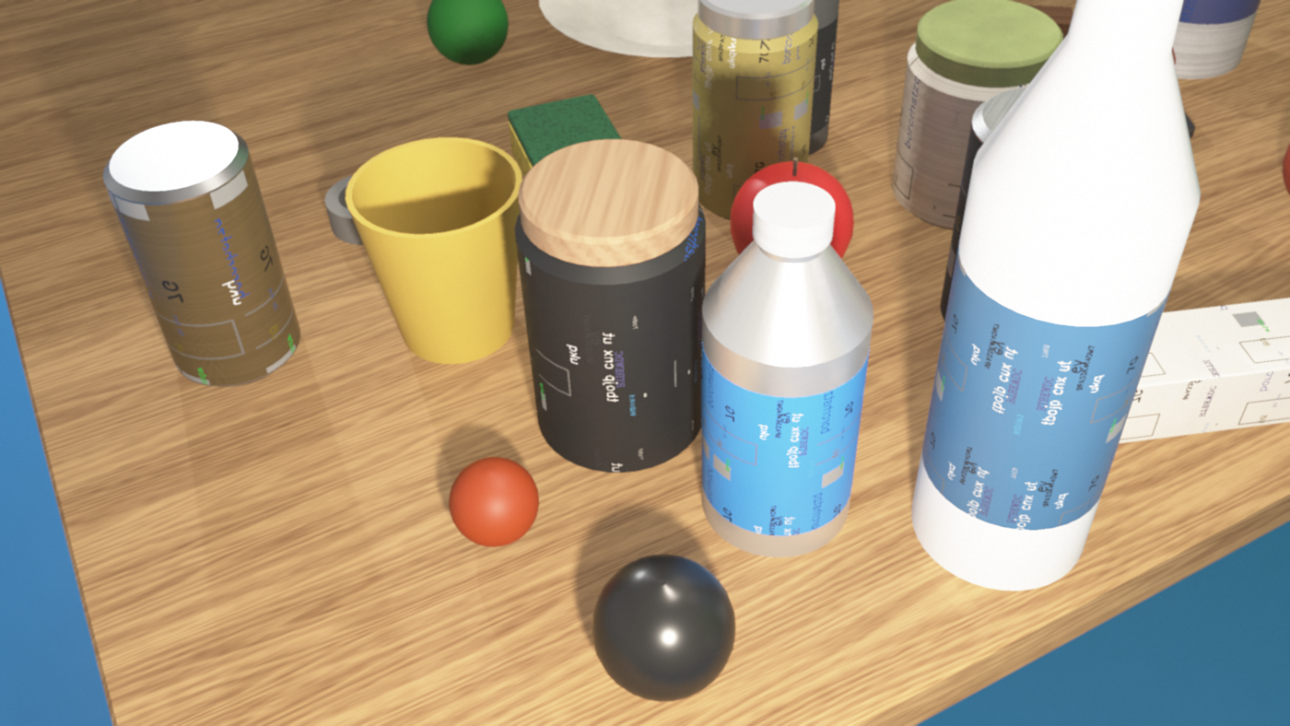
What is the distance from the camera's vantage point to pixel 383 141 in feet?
2.643

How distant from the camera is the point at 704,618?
46.3cm

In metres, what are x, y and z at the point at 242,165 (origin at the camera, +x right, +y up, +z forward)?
(-0.187, 0.092, 0.574)

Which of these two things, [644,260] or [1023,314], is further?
[644,260]

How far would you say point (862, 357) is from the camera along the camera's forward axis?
48.6 centimetres

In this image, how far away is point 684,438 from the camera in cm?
58.1

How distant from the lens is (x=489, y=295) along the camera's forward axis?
61.8 centimetres

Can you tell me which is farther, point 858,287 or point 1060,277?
point 858,287

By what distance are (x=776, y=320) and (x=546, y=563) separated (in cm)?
16.2

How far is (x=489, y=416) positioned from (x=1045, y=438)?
0.273 m

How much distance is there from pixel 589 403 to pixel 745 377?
96 millimetres

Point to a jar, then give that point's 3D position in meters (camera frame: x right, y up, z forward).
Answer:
[952, 87], at (0.164, 0.146, 0.657)

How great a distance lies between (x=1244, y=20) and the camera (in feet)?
2.667

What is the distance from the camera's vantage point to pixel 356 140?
807 millimetres

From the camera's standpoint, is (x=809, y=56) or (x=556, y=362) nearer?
(x=556, y=362)

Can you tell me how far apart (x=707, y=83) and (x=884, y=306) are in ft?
0.508

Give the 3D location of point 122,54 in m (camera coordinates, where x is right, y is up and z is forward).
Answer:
(-0.382, 0.225, 0.902)

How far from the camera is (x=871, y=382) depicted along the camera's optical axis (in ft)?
2.053
